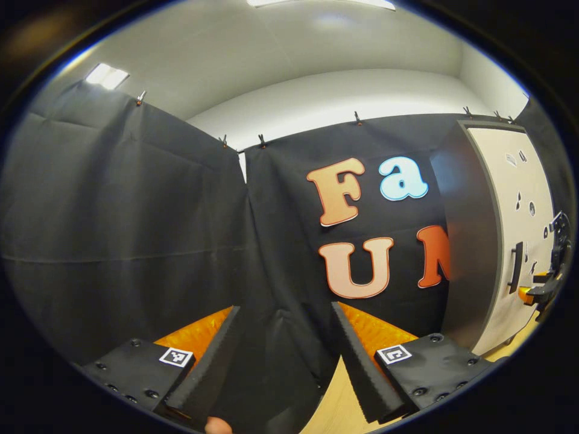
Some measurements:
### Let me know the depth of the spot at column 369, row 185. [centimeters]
82.4 cm

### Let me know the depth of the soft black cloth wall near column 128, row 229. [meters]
0.350 m

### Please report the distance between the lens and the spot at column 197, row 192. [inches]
25.4 in

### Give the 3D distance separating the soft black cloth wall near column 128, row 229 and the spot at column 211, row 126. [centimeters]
141.0 cm

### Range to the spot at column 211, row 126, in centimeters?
139.1 cm

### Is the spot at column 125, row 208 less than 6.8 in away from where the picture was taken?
no

